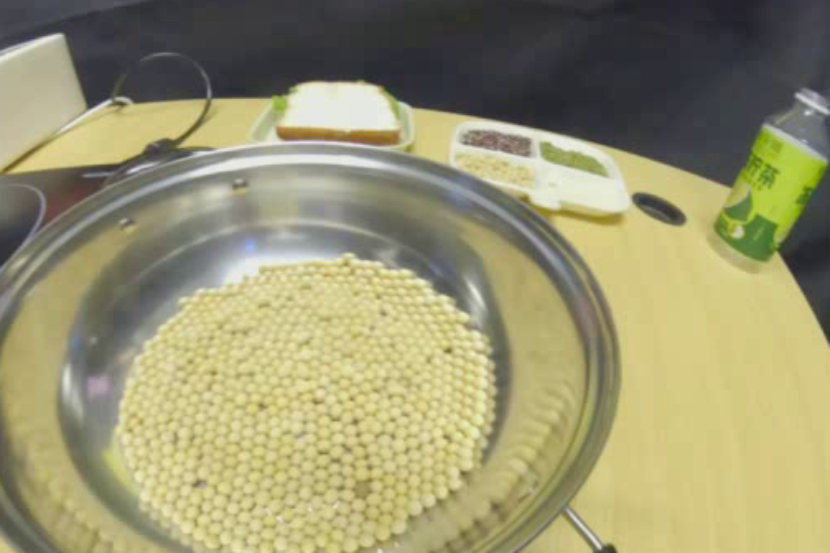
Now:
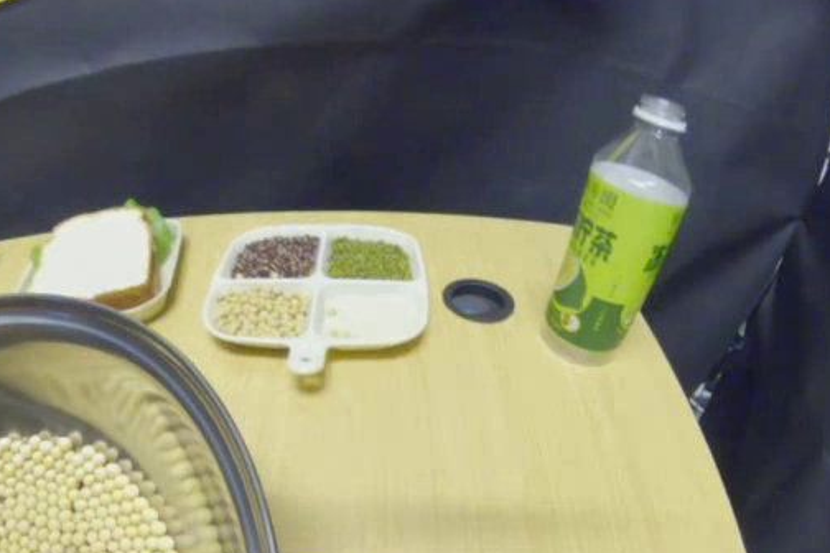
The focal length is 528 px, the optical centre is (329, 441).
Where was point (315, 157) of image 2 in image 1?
[515, 88]
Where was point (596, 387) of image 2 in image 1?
[753, 288]
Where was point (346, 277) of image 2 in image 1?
[560, 165]
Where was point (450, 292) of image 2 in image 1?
[637, 198]
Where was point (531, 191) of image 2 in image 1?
[688, 155]
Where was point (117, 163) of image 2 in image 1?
[339, 59]
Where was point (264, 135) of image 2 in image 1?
[474, 61]
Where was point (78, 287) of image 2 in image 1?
[334, 125]
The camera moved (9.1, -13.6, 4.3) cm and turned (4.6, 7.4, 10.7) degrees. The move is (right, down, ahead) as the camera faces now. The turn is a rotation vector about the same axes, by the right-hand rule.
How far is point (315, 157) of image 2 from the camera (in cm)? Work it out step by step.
Match in image 1: (515, 88)
Lens distortion: too large to triangulate
Depth ≈ 52.6 cm
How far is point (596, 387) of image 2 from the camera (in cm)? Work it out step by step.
Match in image 1: (753, 288)
Lens distortion: too large to triangulate
Depth ≈ 33.3 cm
